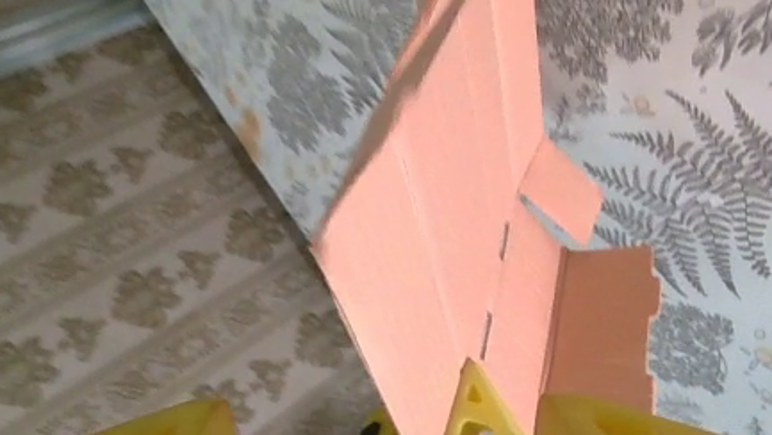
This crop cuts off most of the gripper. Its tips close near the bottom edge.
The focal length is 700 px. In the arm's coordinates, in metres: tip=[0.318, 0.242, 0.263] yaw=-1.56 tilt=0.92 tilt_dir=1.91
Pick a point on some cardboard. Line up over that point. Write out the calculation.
Cardboard: pixel (437, 261)
Spot straight below the gripper: right of the image
Offset right in the image ~ -0.057 m
Offset up in the image ~ -0.060 m
Image right, in the arm's axes = (cos(yaw), sin(yaw)) = (cos(-1.56), sin(-1.56)) = (0.011, -1.000)
Image up, in the arm's axes = (-sin(yaw), cos(yaw)) = (1.000, 0.011)
Move = offset right * image right + offset up * image up = -0.057 * (0.011, -1.000) + (-0.060) * (1.000, 0.011) = (-0.061, 0.056) m
Goal = tip + move = (0.318, 0.242) + (-0.061, 0.056) = (0.257, 0.298) m
Distance to move = sqrt((-0.061)**2 + 0.056**2) = 0.083 m
Already lined up (within 0.02 m)? 0.083 >= 0.02, so no
